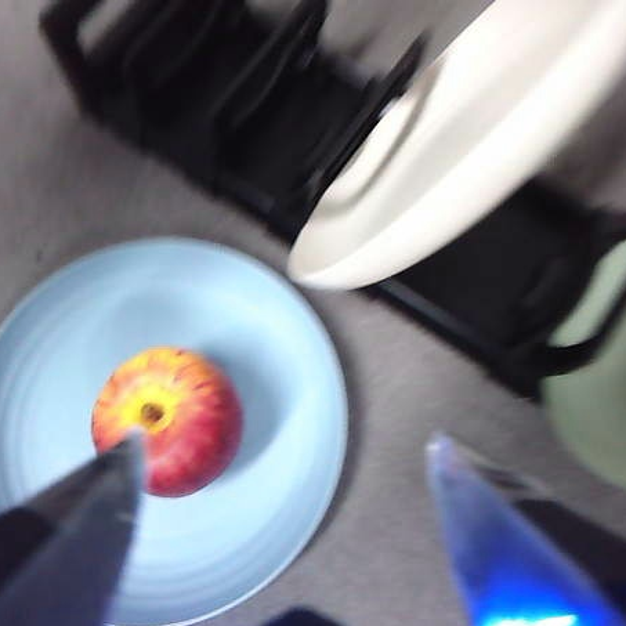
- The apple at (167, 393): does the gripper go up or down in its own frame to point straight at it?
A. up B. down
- B.
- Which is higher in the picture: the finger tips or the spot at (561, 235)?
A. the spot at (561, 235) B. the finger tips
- A.
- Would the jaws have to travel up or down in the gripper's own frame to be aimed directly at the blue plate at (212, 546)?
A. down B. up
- A.
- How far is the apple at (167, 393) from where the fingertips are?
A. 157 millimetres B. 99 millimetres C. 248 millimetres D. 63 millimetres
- A.
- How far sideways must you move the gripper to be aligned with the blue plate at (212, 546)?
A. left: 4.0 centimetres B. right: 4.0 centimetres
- A.
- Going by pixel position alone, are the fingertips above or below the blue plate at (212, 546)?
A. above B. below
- A.
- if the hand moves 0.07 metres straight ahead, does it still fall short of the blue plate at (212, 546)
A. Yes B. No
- A.
